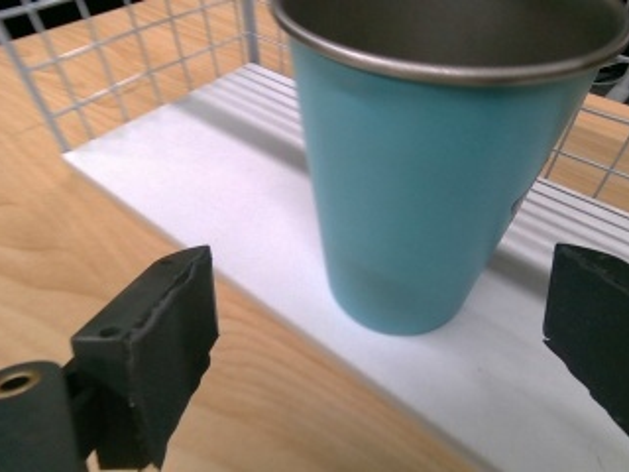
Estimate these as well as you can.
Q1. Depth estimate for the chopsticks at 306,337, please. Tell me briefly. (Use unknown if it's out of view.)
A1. unknown

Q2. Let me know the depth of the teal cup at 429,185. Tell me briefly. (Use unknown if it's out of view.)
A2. Close to 10.7 centimetres.

